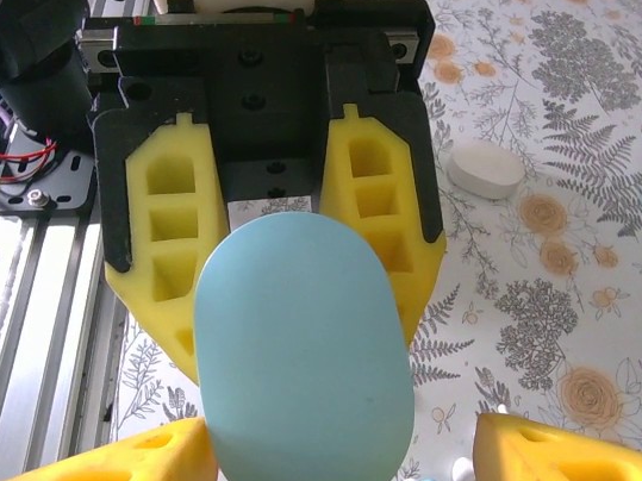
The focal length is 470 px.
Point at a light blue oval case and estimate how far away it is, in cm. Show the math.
Position in the image: (305, 383)
Endpoints: (199, 384), (406, 348)
Span in the image = sqrt((406 - 199)**2 + (384 - 348)**2) = 210 px
True span ~ 3.9 cm
Distance = focal length * true span / span in the image = 470 * 3.9 / 210 = 8.7 cm
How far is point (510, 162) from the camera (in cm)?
37.2
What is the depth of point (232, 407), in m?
0.085
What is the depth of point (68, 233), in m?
0.348
